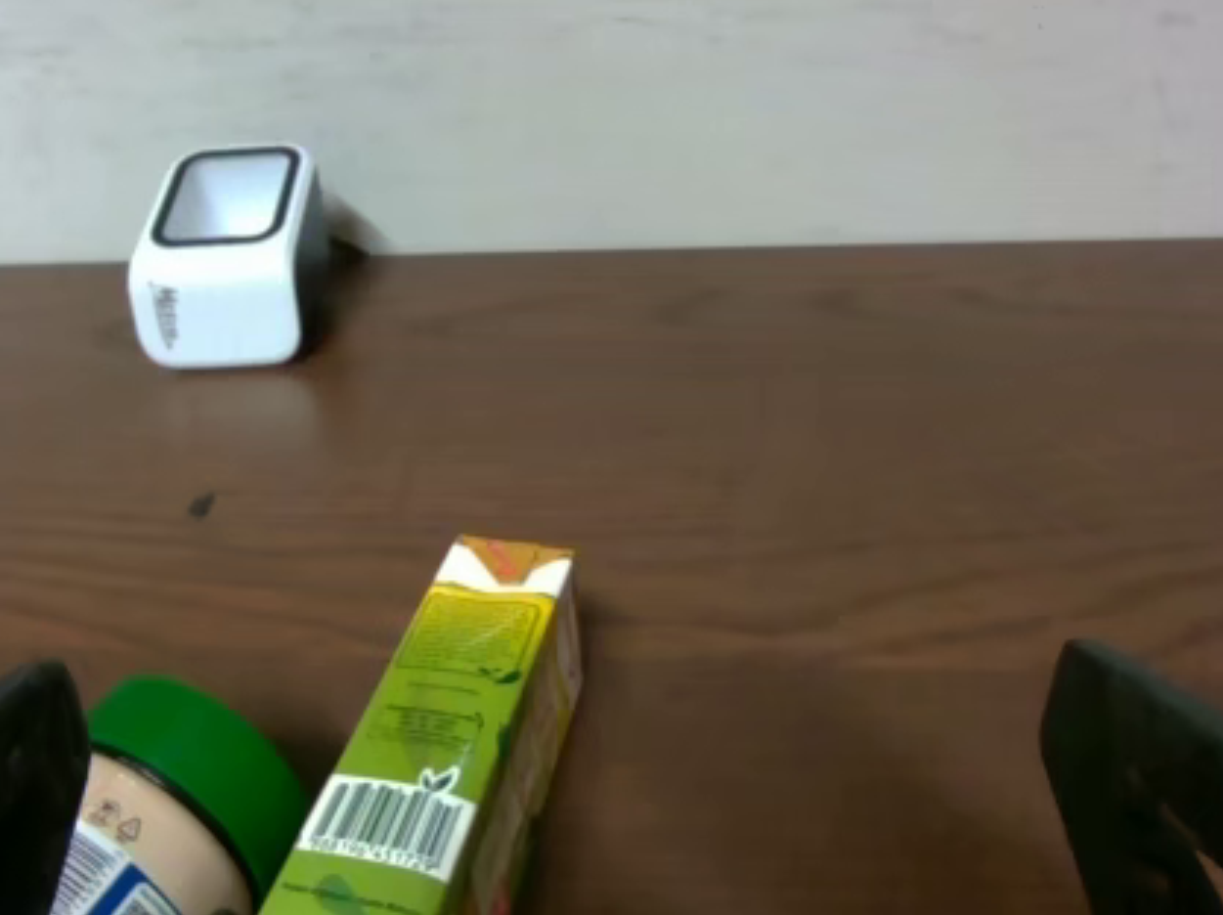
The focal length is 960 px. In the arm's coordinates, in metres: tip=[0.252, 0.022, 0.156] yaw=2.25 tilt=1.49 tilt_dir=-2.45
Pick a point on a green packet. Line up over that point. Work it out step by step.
Green packet: pixel (429, 805)
Where the gripper would land: below the picture
Gap right in the picture ≈ -0.035 m
Gap up in the picture ≈ 0.071 m
Picture right, in the arm's axes = (cos(yaw), sin(yaw)) = (cos(2.25), sin(2.25)) = (-0.628, 0.778)
Picture up, in the arm's axes = (-sin(yaw), cos(yaw)) = (-0.778, -0.628)
Move = gap right × picture right + gap up × picture up = -0.035 × (-0.628, 0.778) + 0.071 × (-0.778, -0.628) = (-0.033, -0.072) m
Goal = tip + move = (0.252, 0.022) + (-0.033, -0.072) = (0.219, -0.050) m
Distance to move = √((-0.033)² + (-0.072)²) = 0.079 m
Lined up before the move (within 0.02 m)? 0.079 ≥ 0.02, so no
